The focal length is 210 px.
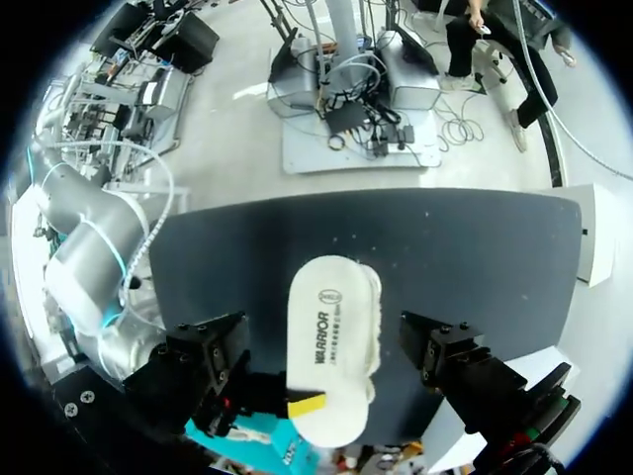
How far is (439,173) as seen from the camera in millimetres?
935

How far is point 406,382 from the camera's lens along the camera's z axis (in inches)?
13.49

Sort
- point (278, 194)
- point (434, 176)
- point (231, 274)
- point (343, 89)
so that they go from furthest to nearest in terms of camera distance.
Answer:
1. point (278, 194)
2. point (434, 176)
3. point (343, 89)
4. point (231, 274)

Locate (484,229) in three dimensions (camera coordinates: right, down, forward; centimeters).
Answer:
(28.0, -2.4, 28.2)

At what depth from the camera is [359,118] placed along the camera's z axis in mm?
880

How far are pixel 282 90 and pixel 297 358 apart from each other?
3.208ft

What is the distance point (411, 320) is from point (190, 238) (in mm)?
464

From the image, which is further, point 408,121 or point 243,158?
point 243,158

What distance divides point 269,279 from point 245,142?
3.617 ft

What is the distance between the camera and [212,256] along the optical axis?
393 mm

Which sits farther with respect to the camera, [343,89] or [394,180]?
[394,180]

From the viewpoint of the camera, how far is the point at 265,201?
0.356 m

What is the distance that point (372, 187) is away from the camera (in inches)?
39.92

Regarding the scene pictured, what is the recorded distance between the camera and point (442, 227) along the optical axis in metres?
0.299

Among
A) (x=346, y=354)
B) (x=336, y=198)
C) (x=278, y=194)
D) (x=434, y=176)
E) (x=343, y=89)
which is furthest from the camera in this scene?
(x=278, y=194)

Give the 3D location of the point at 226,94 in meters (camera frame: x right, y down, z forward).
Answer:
(-0.709, -1.095, 1.134)

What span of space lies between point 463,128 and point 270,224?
3.987ft

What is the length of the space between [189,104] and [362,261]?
189.9 centimetres

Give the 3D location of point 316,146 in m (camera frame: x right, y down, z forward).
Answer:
(-0.025, -0.481, 0.972)

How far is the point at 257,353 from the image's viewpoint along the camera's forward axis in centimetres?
39.9

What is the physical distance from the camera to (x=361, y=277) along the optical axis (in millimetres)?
153

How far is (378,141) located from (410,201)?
2.290 feet

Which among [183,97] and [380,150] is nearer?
[380,150]
